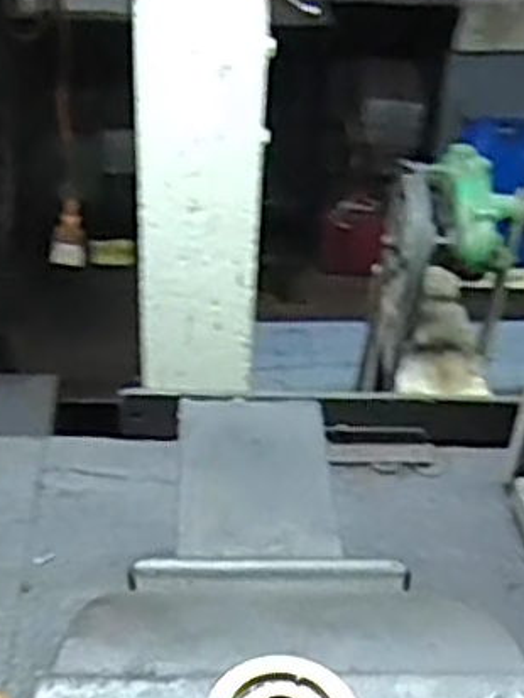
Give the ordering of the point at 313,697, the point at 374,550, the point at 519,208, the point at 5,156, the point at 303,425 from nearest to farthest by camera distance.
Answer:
1. the point at 313,697
2. the point at 303,425
3. the point at 374,550
4. the point at 519,208
5. the point at 5,156

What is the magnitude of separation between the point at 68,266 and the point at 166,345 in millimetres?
336

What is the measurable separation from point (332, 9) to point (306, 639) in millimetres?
2672

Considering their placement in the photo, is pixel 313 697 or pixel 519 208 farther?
pixel 519 208

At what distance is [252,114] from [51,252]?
1.566ft

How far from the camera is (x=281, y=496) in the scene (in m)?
0.622

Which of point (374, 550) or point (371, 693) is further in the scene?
point (374, 550)

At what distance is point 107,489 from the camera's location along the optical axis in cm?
84.4

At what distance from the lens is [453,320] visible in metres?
1.237

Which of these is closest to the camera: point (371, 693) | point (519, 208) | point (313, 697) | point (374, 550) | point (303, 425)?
point (313, 697)

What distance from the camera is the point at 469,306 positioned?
1261 millimetres

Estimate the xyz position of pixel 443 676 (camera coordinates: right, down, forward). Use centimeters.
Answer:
(6.9, 12.4, 36.1)

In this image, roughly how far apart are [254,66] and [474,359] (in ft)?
1.507

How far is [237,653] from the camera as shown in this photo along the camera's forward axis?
14.73 inches

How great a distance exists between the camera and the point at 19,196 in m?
1.302

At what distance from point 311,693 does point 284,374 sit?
1415mm

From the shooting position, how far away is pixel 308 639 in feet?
1.267

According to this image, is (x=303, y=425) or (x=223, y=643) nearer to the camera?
(x=223, y=643)

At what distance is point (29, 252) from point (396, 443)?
0.661 metres

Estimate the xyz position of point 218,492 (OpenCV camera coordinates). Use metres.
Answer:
(-0.028, 0.093, 0.627)

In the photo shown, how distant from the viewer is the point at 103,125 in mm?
1234

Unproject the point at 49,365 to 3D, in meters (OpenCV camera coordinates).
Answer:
(-0.312, 0.026, 1.451)

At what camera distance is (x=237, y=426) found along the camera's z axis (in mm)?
675
